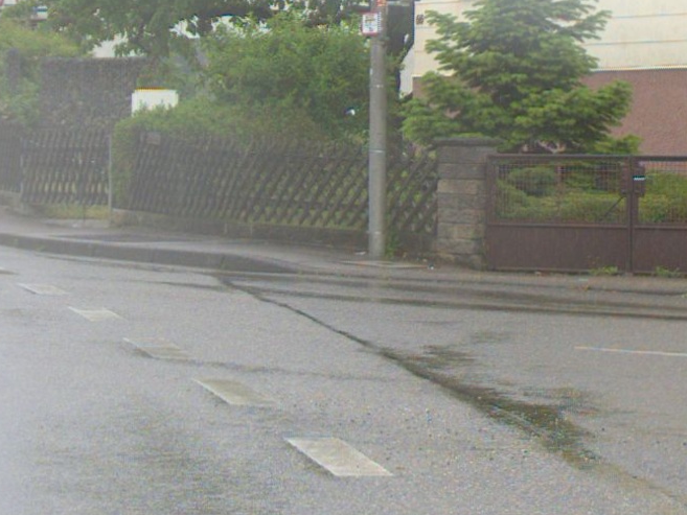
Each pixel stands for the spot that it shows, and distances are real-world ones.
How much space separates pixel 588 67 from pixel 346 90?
4715 millimetres

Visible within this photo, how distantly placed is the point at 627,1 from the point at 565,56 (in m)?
4.12

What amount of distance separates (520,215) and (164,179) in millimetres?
5670

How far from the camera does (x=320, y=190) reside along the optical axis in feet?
109

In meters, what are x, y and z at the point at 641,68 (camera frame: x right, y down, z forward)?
(2.96, -1.87, 35.76)

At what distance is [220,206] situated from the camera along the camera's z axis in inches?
1364

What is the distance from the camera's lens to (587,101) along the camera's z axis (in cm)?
3185

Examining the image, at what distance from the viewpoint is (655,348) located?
2134 cm

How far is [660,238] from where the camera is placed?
99.6ft

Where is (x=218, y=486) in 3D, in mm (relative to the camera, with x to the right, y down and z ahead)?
(-480, 870, 13701)

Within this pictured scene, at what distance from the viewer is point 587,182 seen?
105ft

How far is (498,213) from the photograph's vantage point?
1229 inches

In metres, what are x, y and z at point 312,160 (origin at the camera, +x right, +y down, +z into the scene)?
(-0.29, -0.90, 33.19)

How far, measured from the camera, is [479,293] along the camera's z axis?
27299 millimetres

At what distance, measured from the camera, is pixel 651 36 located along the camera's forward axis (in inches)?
1407
